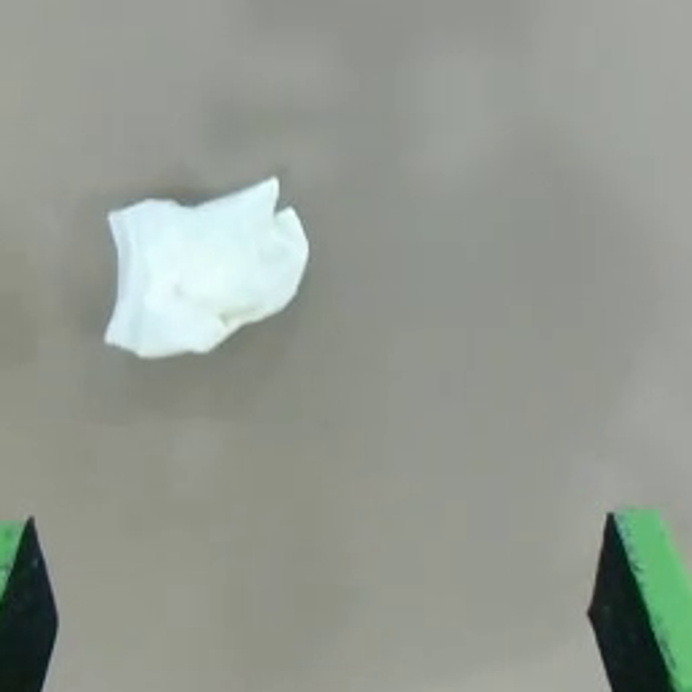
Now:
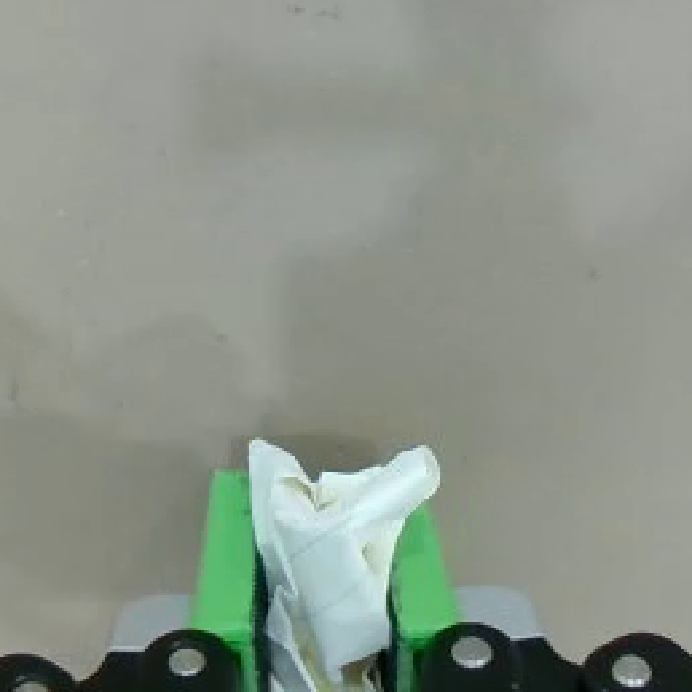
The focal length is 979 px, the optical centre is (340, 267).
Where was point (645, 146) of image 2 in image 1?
[403, 31]
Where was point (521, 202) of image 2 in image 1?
[337, 67]
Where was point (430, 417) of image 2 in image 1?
[298, 193]
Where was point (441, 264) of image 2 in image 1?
[296, 104]
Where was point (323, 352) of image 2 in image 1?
[235, 160]
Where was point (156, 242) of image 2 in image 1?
[139, 106]
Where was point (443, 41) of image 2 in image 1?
out of view
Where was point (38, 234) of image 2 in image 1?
[70, 108]
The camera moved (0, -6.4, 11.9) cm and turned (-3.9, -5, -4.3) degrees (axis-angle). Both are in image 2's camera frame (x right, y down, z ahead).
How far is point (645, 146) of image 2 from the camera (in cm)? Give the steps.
In image 1: (403, 31)
Lens distortion: too large to triangulate
Estimated depth ≈ 14.5 cm
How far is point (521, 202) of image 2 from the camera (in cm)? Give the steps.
In image 1: (337, 67)
Lens distortion: small
Without the rotation = (337, 67) rotated by (3.9, 5, 4.3) degrees = (441, -1)
Parallax in y = -1 − 202 = -203 px
Pixels from centre = -1 − 267 = -268 px
Depth = (focal length × move down − pixels from centre × move ahead) / parallax = (979 × (-6.4) − (-268) × 11.9) / (-203) = (-6265.6 − (-3189.2)) / (-203) = -3076.4 / (-203) = 15.2 cm
